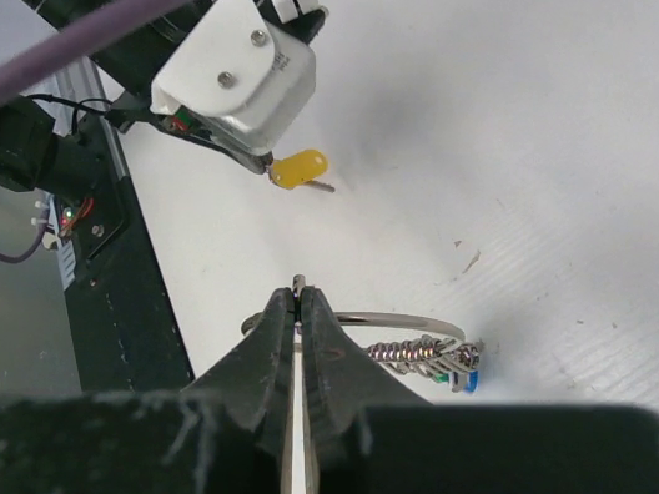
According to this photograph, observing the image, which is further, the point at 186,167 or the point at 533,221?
the point at 186,167

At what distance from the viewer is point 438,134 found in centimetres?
38.2

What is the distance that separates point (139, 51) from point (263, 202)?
0.228m

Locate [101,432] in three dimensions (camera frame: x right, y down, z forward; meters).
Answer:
(-0.014, 0.011, 0.031)

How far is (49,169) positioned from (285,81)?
47.0 centimetres

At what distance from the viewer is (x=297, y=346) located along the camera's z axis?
10.6 cm

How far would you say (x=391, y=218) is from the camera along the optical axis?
1.258ft

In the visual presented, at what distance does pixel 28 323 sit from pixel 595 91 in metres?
0.600

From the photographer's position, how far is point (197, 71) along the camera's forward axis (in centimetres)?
18.3

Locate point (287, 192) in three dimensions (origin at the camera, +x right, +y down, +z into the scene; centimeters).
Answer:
(-3.5, -4.5, 44.1)

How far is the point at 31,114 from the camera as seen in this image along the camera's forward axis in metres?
0.553

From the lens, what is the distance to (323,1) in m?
0.485

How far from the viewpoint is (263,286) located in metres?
0.427

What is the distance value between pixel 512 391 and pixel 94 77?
62.2 cm

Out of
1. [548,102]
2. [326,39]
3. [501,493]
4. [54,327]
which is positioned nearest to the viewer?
[501,493]

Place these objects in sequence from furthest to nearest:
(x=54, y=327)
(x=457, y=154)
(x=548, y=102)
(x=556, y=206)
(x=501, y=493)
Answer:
(x=54, y=327) > (x=457, y=154) > (x=548, y=102) > (x=556, y=206) > (x=501, y=493)

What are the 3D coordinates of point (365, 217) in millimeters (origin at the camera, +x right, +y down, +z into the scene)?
(25, -22, 395)

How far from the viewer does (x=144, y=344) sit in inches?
19.02

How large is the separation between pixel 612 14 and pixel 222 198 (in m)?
0.324

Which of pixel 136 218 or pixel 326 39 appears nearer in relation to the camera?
pixel 326 39

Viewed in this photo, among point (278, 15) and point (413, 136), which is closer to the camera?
point (278, 15)

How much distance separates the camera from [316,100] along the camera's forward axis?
45.5 cm

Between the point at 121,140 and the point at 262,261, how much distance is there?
283 mm
